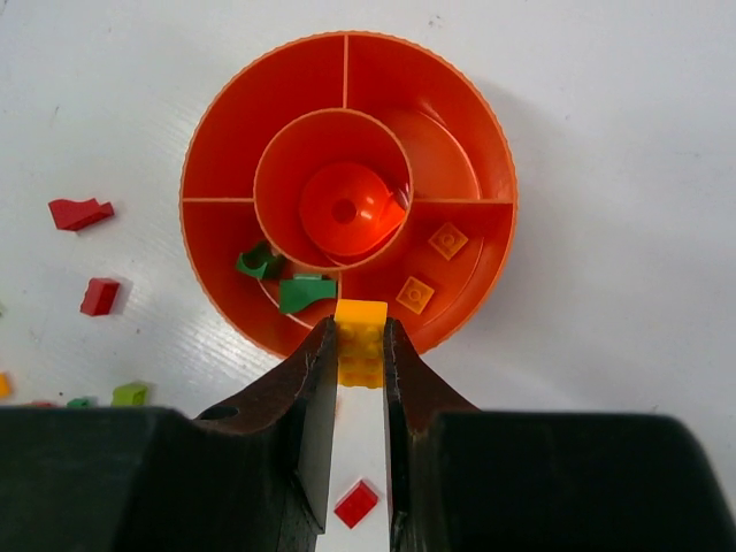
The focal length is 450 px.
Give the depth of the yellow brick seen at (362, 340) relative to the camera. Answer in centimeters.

14.4 centimeters

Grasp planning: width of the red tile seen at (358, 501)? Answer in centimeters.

1.7 centimeters

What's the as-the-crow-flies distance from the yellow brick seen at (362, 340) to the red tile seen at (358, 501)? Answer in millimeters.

182 millimeters

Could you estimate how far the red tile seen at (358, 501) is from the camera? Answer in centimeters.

28.1 centimeters

